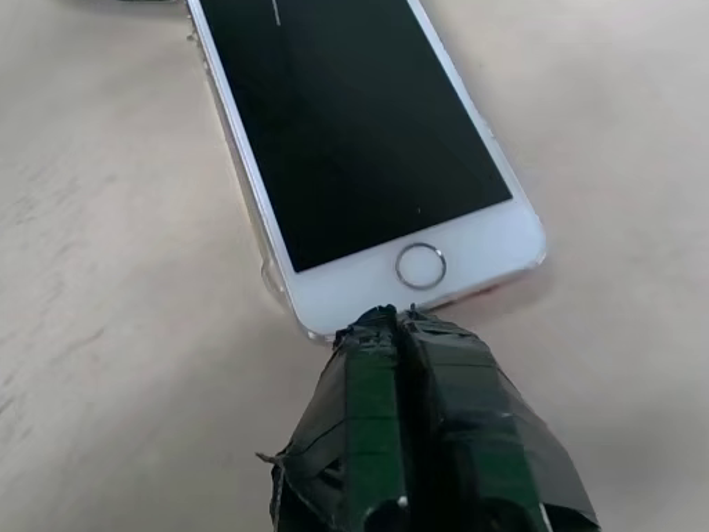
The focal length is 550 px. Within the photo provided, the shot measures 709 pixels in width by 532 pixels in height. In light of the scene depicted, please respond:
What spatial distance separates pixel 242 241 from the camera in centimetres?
13.2

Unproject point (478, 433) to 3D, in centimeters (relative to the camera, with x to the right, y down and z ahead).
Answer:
(1.4, 1.9, 6.2)

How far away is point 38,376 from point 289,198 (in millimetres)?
69

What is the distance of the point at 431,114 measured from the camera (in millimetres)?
130

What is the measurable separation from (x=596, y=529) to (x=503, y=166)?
0.084 meters

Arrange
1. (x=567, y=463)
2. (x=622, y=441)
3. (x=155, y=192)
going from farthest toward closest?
(x=155, y=192) → (x=622, y=441) → (x=567, y=463)

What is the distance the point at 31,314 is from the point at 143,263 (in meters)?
0.028

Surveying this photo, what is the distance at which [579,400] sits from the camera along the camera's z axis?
0.356 ft

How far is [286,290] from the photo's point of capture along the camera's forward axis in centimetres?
11.6

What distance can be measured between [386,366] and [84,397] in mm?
79

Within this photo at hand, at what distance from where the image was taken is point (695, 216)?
126mm

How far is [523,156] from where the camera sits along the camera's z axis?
0.437 feet

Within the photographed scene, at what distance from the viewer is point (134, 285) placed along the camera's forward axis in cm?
12.8

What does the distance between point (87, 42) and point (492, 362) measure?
149 millimetres

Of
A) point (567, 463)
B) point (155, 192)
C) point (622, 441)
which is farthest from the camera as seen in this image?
point (155, 192)

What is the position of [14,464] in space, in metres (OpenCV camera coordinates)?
(-0.072, 0.042, 0.111)

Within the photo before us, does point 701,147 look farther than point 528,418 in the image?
Yes

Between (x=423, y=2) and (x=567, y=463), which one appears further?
(x=423, y=2)

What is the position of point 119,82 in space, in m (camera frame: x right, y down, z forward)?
(-0.066, -0.052, 0.153)

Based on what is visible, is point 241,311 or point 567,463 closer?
point 567,463

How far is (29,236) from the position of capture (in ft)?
0.438

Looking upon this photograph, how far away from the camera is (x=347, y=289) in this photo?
0.114 meters

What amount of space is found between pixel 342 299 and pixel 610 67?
95mm
